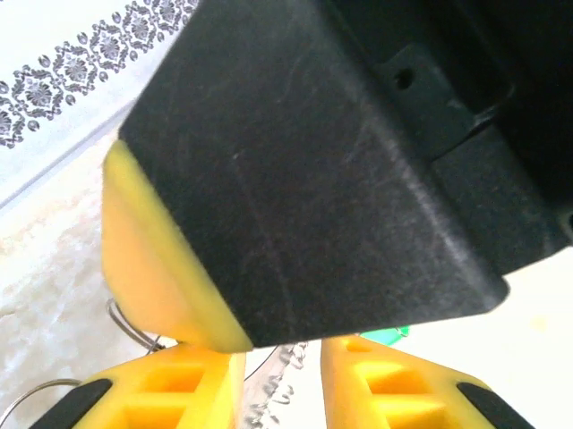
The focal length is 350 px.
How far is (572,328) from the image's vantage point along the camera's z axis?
0.989ft

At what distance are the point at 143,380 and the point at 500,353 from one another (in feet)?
1.057

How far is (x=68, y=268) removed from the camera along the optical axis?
14.64 inches

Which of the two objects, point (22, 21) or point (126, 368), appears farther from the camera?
point (22, 21)

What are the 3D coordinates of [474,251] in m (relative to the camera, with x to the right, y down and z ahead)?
(0.024, 0.004, 0.044)

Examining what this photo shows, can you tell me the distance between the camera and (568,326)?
0.303 m

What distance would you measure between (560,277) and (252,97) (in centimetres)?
39.5

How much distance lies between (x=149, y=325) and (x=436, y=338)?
0.986 ft

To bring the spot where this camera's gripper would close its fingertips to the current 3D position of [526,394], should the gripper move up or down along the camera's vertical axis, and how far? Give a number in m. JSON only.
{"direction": "down", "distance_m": 0.106}

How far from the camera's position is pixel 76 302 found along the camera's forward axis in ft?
1.143

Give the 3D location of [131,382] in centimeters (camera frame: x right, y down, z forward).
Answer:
(-2.7, 3.0, 6.3)

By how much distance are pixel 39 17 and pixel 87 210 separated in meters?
0.233

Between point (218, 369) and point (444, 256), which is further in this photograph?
point (218, 369)

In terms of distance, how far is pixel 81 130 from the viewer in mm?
499

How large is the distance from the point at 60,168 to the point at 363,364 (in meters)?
0.508

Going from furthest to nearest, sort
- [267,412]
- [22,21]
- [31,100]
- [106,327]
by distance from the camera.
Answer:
[31,100] > [22,21] > [106,327] > [267,412]

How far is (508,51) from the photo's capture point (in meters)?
0.045

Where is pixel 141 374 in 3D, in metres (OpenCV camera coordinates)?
(-0.026, 0.030, 0.066)

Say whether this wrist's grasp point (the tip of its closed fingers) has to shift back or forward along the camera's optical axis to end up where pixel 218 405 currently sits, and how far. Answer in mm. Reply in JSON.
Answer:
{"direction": "back", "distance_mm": 32}

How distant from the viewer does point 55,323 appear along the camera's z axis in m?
0.337

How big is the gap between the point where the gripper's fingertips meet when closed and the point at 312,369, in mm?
227

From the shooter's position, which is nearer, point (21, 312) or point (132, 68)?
point (21, 312)

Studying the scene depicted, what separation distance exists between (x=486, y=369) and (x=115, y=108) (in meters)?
0.570

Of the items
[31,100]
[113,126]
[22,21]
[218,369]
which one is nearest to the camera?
[218,369]

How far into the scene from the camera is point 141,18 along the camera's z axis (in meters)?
0.518

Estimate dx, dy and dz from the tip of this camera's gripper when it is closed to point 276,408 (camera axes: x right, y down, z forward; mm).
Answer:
(-4, 120, 187)

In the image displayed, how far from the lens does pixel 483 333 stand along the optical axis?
304mm
